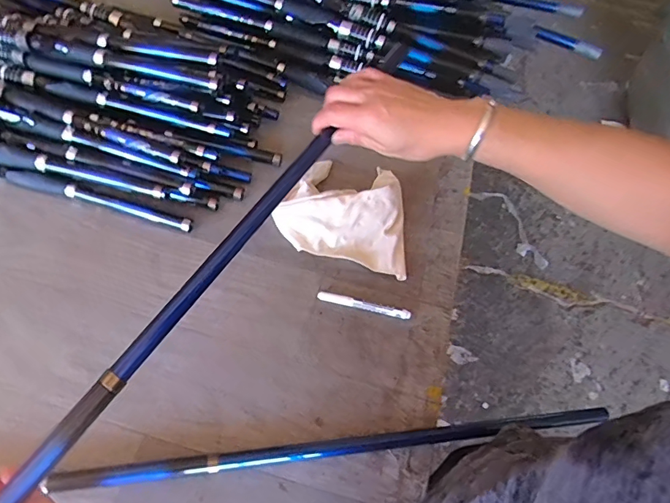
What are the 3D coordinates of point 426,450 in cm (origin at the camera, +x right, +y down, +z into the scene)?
(10.5, 22.7, 53.2)

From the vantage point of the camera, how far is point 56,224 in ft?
2.011

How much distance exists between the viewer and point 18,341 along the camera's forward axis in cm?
53.0

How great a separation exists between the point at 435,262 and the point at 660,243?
0.301m

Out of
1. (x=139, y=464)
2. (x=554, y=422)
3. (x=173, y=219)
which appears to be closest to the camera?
(x=139, y=464)

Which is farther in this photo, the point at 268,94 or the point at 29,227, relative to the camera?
the point at 268,94

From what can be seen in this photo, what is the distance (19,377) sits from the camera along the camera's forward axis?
1.683 ft

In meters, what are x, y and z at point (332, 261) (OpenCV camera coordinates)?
(-0.004, 0.014, 0.632)

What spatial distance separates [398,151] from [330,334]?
0.828 feet

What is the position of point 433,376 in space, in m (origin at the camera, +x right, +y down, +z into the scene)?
(0.120, 0.154, 0.571)

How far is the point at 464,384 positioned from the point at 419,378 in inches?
34.86

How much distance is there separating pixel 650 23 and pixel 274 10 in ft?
7.074

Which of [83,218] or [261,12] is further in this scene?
[261,12]

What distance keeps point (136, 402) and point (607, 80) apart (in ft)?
7.229

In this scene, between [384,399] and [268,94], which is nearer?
[384,399]

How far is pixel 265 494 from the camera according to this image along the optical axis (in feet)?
1.603

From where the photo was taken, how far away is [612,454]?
24.5 cm

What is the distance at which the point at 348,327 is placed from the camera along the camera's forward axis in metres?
0.593

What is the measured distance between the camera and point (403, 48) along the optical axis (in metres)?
0.730

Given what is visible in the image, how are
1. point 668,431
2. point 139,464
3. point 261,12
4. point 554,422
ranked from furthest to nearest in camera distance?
point 261,12 > point 554,422 > point 139,464 > point 668,431

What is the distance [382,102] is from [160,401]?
1.328 ft

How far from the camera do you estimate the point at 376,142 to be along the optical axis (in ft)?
1.459

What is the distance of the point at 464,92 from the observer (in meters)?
0.763
